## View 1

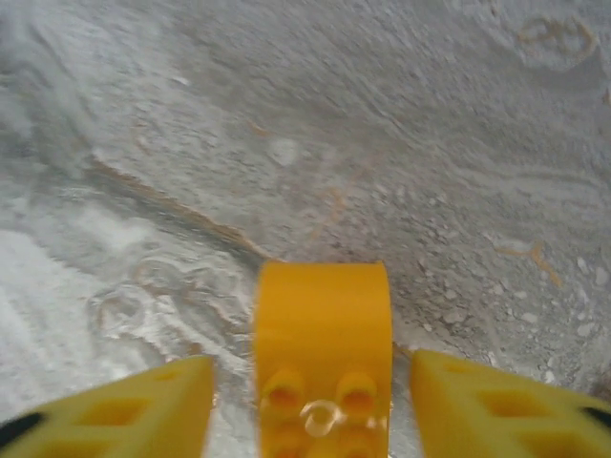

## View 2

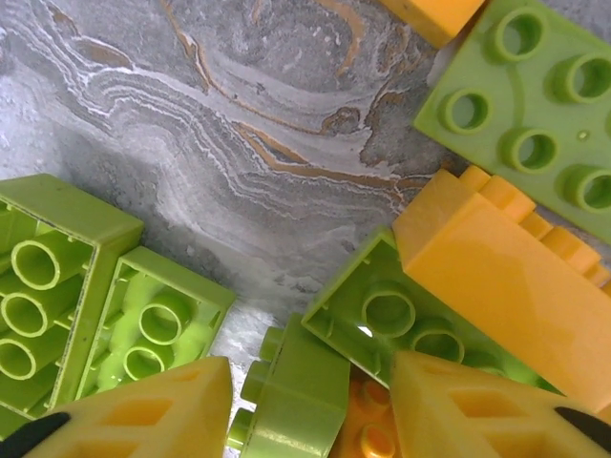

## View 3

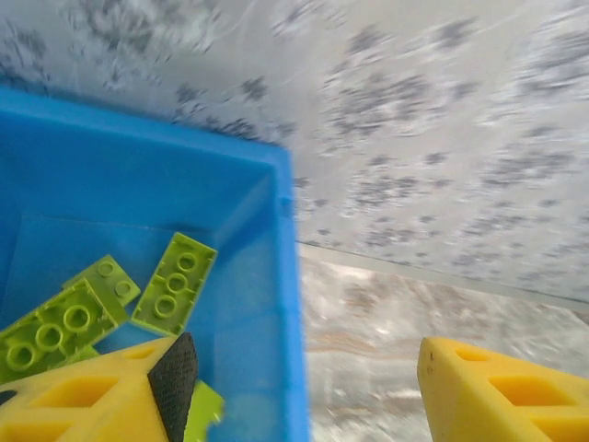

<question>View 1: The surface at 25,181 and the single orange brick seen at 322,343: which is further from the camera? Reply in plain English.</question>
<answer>The surface at 25,181 is the farther one.</answer>
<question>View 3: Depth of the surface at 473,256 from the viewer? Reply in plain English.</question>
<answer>It's roughly 14.4 inches from the lens.</answer>
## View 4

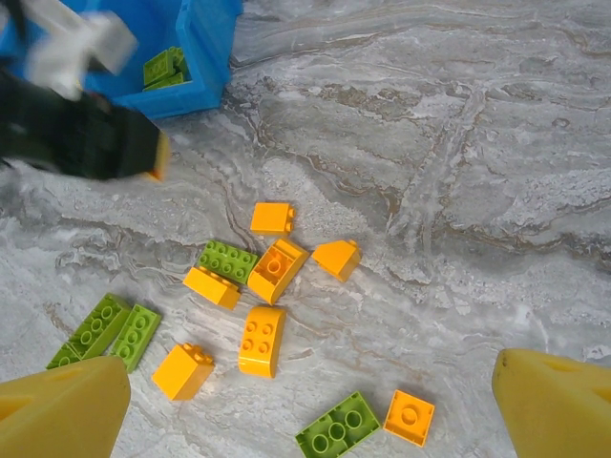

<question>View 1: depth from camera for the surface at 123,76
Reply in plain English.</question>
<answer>6.1 inches from the camera.</answer>
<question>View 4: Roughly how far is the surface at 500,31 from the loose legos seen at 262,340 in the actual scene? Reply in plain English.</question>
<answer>Somewhere around 16.8 inches.</answer>
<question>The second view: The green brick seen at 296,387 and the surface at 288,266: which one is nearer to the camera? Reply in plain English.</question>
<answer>It's the green brick seen at 296,387.</answer>
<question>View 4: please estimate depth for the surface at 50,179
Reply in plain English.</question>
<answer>21.2 inches or so.</answer>
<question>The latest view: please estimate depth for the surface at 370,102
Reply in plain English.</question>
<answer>Its depth is about 17.0 inches.</answer>
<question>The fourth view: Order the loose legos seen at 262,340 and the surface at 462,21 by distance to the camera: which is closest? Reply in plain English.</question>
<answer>The loose legos seen at 262,340 is closer.</answer>
